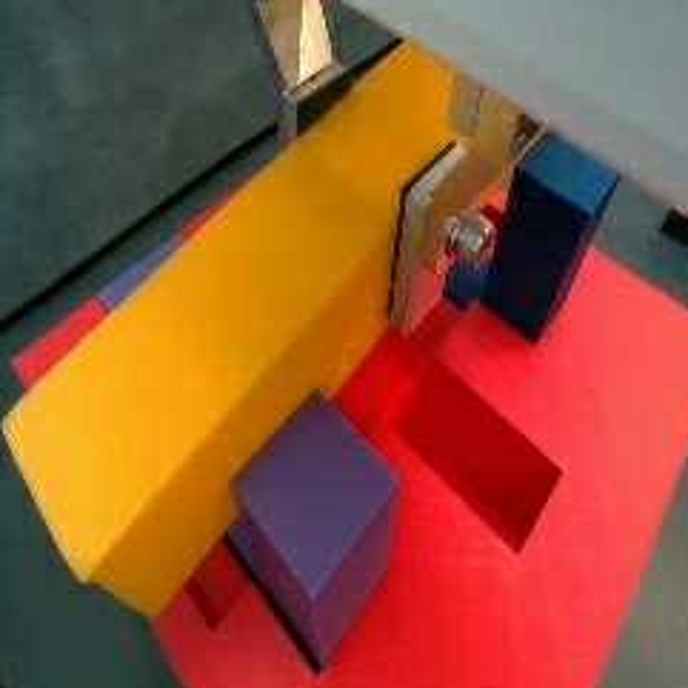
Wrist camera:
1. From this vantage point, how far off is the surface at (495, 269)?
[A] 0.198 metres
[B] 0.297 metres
[A] 0.198 metres
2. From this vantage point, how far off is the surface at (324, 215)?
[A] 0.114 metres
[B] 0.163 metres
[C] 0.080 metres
[A] 0.114 metres
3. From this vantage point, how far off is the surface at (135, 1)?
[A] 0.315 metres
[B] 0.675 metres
[A] 0.315 metres
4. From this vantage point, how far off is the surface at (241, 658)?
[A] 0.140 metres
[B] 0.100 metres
[A] 0.140 metres
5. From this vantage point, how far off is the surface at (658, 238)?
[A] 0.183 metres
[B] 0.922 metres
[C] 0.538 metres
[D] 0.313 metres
[D] 0.313 metres
